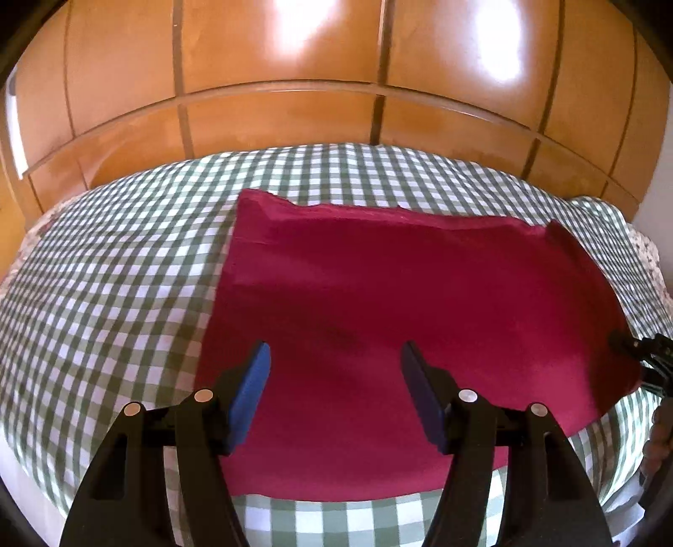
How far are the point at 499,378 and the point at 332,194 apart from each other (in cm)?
28.7

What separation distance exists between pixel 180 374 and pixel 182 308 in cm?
6.5

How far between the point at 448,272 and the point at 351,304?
0.100 meters

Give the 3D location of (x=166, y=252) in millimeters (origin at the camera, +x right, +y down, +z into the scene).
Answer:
(-191, -35, 250)

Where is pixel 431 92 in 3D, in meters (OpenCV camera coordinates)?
(0.181, -0.363, 0.377)

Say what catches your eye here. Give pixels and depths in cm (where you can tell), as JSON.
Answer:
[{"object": "folded crimson cloth garment", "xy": [412, 319], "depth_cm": 19.8}, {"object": "green-and-white checked bedspread", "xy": [109, 286]}, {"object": "panelled orange-brown wooden wall", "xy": [286, 101], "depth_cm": 39.6}]

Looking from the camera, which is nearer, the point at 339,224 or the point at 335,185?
the point at 339,224

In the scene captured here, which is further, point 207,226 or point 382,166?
point 382,166

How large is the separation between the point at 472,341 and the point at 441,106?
457 mm

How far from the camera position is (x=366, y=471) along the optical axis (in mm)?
119

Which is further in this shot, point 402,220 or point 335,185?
point 335,185

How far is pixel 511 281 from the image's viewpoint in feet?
0.746

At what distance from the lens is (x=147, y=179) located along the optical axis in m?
0.373

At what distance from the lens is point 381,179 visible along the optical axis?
1.207 ft

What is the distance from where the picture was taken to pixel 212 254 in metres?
0.248

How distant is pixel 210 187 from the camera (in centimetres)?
35.1

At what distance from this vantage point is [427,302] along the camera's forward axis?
20.9 cm

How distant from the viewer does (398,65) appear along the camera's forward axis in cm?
34.1
